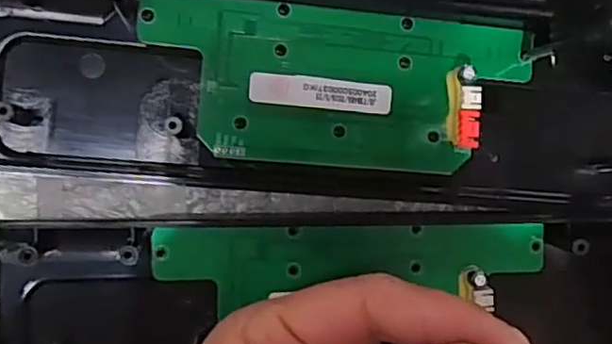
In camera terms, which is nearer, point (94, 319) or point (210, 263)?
point (210, 263)

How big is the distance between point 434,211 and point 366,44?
0.220 ft

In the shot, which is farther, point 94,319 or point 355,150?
point 94,319

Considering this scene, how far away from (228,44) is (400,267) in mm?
99

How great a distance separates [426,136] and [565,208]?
0.065m

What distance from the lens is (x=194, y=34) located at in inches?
8.40

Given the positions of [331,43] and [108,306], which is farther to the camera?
[108,306]

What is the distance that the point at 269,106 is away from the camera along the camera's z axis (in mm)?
217

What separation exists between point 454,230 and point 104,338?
0.463ft

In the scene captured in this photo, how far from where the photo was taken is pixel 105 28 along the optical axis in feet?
0.712

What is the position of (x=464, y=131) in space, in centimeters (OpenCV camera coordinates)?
(5.5, -1.4, 21.9)

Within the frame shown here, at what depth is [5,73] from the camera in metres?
0.212

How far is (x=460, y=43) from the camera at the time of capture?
0.225m

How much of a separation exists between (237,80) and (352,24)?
4.5 cm

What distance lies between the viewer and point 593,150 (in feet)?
0.784

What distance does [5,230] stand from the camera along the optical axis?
212mm

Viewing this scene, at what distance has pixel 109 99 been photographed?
0.712 ft

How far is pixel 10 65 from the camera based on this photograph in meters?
0.212

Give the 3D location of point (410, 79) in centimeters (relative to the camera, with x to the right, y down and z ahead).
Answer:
(3.7, -3.3, 22.3)

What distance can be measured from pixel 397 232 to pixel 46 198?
0.124 metres

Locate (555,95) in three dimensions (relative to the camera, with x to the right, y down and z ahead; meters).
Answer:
(0.094, -0.029, 0.235)
